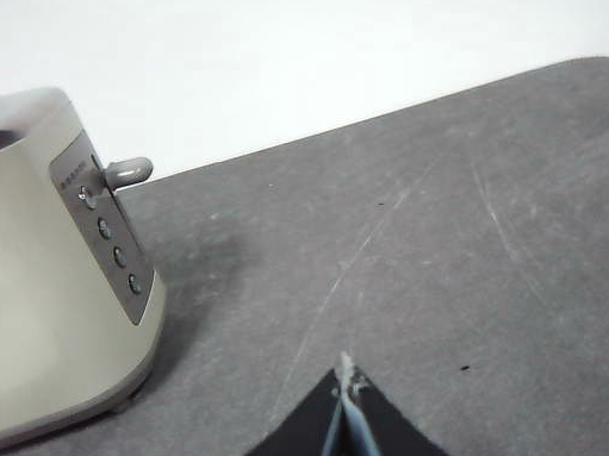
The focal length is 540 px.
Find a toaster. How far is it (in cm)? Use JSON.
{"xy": [62, 294], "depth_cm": 29.8}
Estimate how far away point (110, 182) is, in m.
0.356
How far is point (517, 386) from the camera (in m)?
0.290
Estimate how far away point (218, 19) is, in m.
0.670
